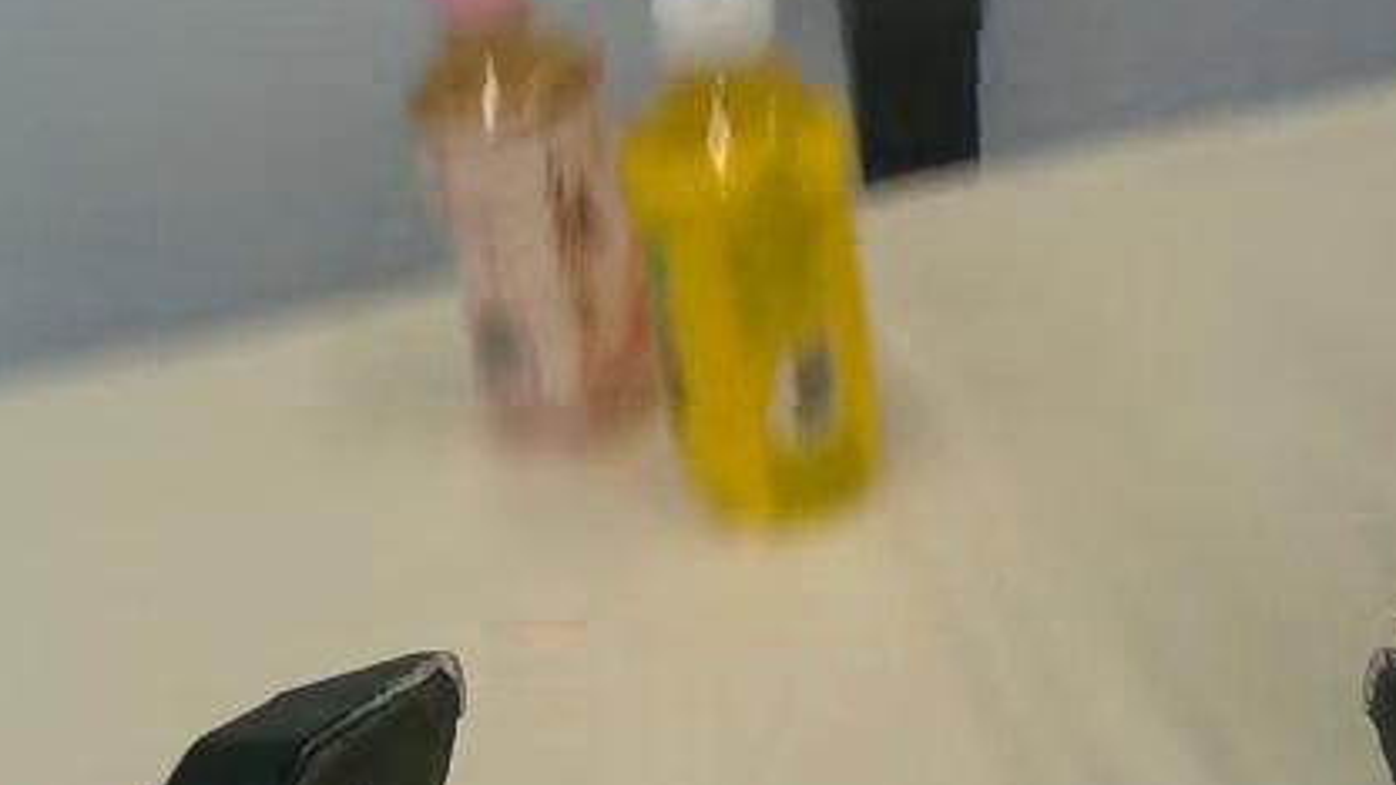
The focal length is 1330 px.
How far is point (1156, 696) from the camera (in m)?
0.322
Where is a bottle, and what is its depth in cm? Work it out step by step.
Pixel: (739, 155)
Edge pixels: (649, 253), (850, 213)
Span in the image = sqrt((850 - 649)^2 + (253 - 213)^2) = 205 px
True span ≈ 5.3 cm
Depth = focal length * true span / span in the image = 1330 * 5.3 / 205 = 34.4 cm
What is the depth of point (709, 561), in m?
0.383
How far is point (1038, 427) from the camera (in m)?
0.421
